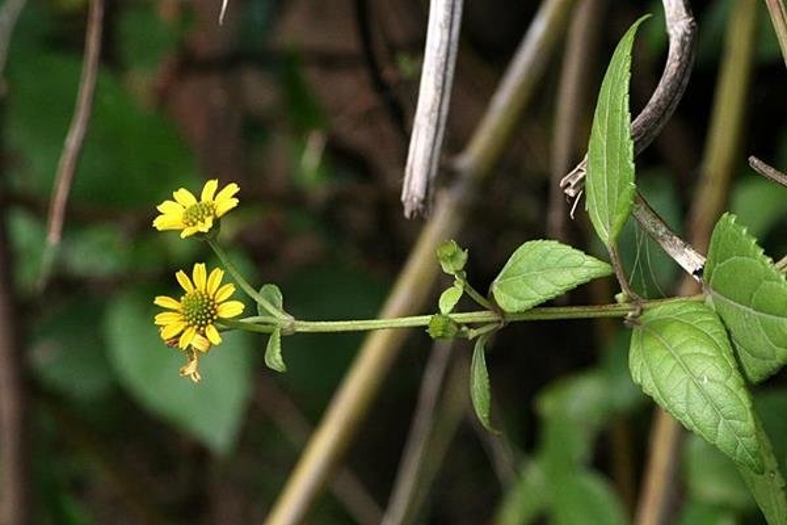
3D distance between the green leaf at column 611, row 147 and the hairy stem at column 457, row 318	2 inches
the green leaf at column 611, row 147 camera distance	15 inches
depth reading for the surface at column 214, row 307	16 inches
